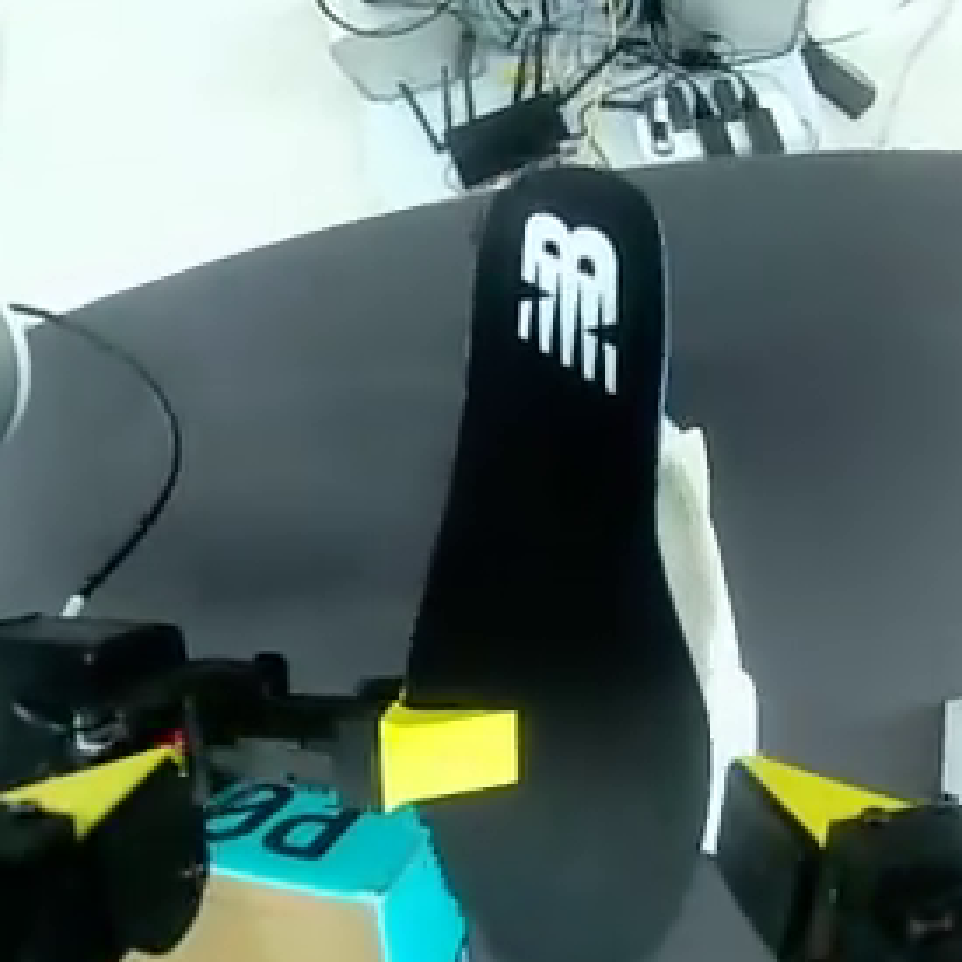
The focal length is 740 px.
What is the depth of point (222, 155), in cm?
140.8
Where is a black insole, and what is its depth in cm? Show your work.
Location: (547, 613)
Endpoints: (426, 589), (662, 567)
Size in pixels = √((662 − 426)² + (589 − 567)²) = 237 px
Actual size ≈ 6.6 cm
Depth = focal length × actual size / size in pixels = 740 × 6.6 / 237 = 20.6 cm
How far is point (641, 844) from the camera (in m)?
0.195
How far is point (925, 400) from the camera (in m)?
0.415
